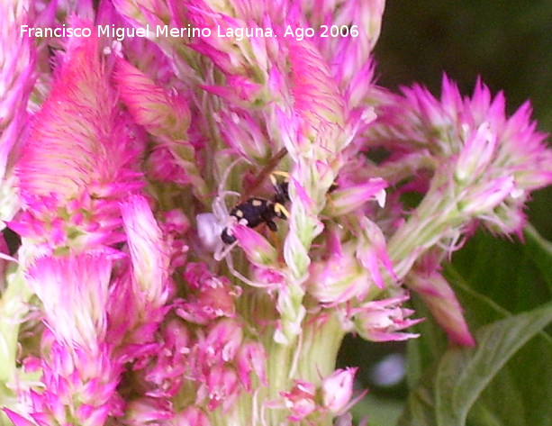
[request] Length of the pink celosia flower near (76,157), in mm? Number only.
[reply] 30
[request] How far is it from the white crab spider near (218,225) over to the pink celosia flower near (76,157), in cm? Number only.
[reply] 3.2
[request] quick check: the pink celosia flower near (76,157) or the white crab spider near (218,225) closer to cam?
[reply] pink celosia flower
